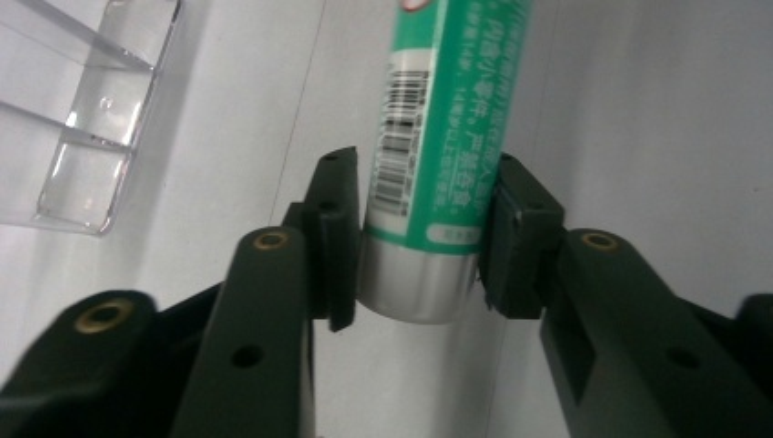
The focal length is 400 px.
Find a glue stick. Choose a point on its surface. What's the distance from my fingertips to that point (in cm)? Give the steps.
Where the fingertips would meet: at (404, 202), depth ≈ 10.8 cm
Glue stick: at (458, 42), depth ≈ 7.0 cm
Forward = object depth − fingertip depth = 7.0 − 10.8 = -3.8 cm
Right of the fingertips ≈ 0.8 cm
Down from the fingertips ≈ -2.7 cm
Straight-line distance = √(forward² + right² + down²) = √((-3.8)² + 0.8² + (-2.7)²) = 4.7 cm
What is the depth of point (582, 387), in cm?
6.3
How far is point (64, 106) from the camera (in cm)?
21.1
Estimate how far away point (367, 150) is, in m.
0.15
